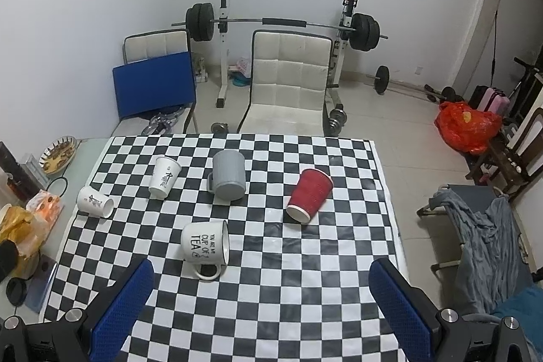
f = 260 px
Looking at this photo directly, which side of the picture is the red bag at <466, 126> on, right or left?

right

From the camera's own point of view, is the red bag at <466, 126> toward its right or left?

right

